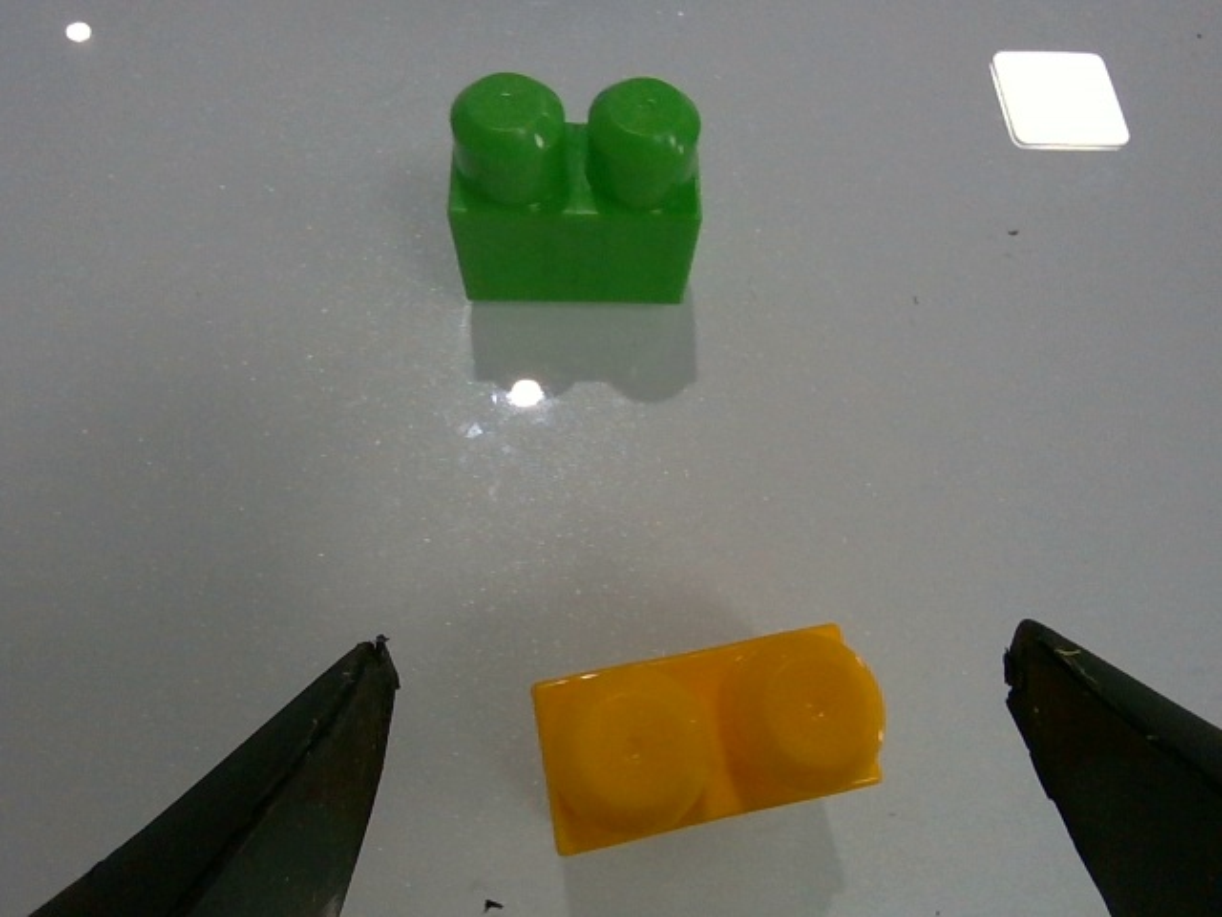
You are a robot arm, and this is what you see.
Q1. Say the depth of the whole block at 711,736.
A1. 13.3 cm.

Q2. What size is the whole block at 711,736 along its longest edge?
A2. 6.0 cm.

Q3. Give me the width of the whole block at 711,736, please.
A3. 3.0 cm.

